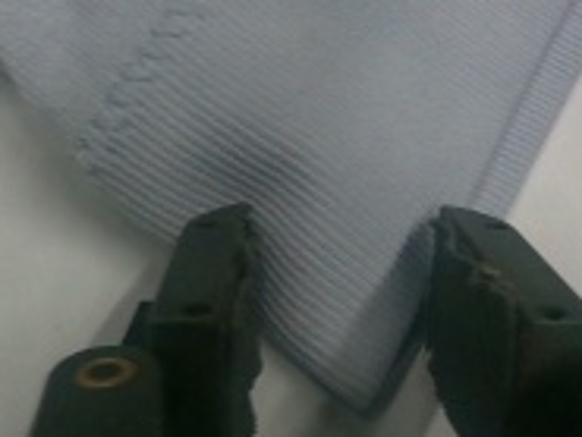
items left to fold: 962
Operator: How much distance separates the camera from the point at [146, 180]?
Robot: 0.101 meters
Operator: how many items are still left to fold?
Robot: there are 962 items left to fold.
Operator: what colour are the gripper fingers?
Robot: the gripper fingers are black.
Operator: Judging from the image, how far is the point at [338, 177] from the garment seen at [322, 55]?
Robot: 0.021 meters
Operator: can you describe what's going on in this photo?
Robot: two dark gripper fingers are positioned around the corner of a light blue-grey piece of ribbed fabric. the fabric is lying on a plain pale surface, and the picture is a bit blurry.
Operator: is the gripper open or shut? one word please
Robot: open
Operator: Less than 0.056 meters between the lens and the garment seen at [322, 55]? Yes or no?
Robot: No
